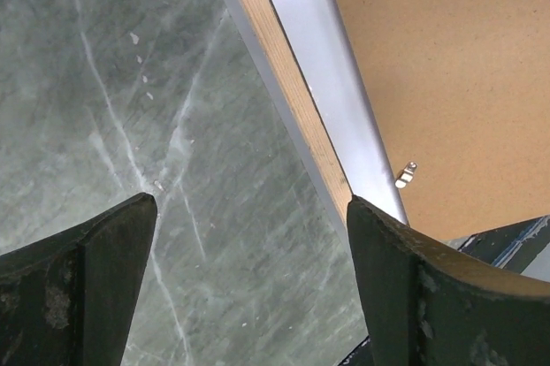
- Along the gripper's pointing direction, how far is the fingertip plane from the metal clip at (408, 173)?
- 3.4 in
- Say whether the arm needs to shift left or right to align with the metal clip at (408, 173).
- right
